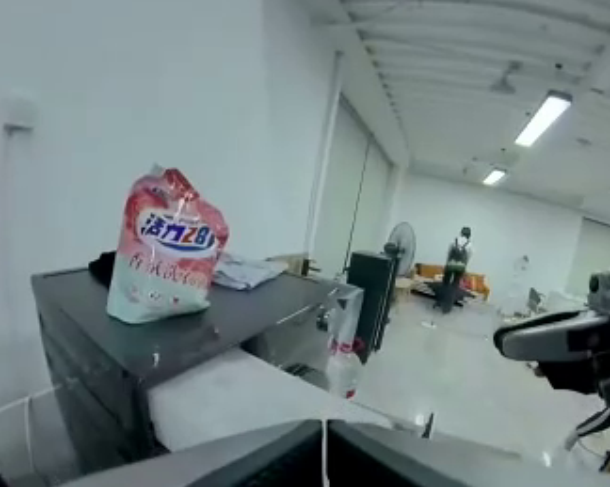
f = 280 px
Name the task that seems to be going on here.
Possibly putting items in a drawer
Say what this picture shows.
A pink and white pouch stands on a dark grey cabinet in a white-walled room, with a fan and a person in the background.
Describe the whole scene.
A wide-angle view shows a bright room with white walls, a pale floor and ceiling lights. On the left, a pink and white pouch and some folded cloth sit on a dark cabinet, with a clear bottle nearby. Further back there is a standing fan, a person and an orange-brown sofa, and part of a black and grey device shows at the right edge.
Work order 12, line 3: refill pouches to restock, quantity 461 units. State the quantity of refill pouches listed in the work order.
461 units
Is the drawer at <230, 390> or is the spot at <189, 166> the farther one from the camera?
The spot at <189, 166>
